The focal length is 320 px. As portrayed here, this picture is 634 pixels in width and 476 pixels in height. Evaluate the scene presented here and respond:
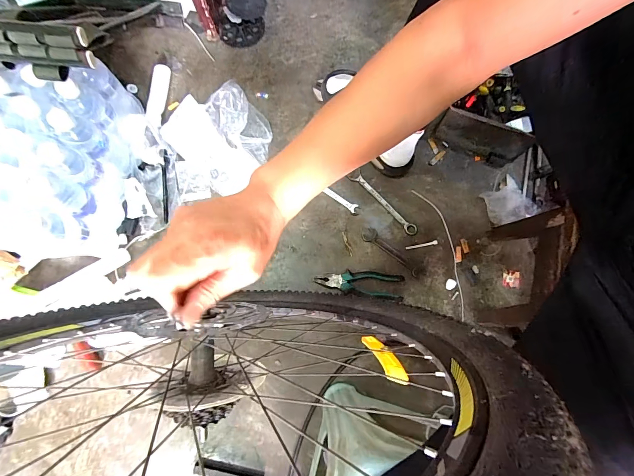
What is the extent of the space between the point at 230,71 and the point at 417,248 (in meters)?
0.634

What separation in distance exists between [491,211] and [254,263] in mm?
664

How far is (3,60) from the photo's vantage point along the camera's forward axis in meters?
0.515

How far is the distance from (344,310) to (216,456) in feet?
1.295

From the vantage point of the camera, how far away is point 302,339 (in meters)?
0.702

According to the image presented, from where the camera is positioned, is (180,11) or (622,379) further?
(180,11)

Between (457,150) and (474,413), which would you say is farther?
(457,150)

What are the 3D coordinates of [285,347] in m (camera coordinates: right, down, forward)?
(-0.069, 0.237, 0.697)

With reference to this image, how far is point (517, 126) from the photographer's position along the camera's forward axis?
69.6cm

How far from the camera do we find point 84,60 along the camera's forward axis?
20.11 inches

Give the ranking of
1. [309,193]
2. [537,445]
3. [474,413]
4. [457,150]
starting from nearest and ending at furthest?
[537,445], [474,413], [309,193], [457,150]

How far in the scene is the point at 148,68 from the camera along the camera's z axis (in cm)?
81.4

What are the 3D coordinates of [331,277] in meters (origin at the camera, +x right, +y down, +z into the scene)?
(0.031, 0.085, 0.696)

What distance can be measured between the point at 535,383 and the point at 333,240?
0.520m

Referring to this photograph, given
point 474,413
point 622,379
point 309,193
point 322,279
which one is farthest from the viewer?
point 322,279

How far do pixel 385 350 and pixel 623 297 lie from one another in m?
0.266

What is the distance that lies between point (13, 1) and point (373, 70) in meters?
1.068

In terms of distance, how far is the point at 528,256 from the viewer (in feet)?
2.390

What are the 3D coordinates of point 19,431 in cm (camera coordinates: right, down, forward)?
(-59.8, 38.9, 64.6)

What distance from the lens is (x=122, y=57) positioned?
0.773m

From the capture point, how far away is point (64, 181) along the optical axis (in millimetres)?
573

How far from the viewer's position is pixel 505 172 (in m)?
0.769

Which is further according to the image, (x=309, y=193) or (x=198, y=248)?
(x=309, y=193)
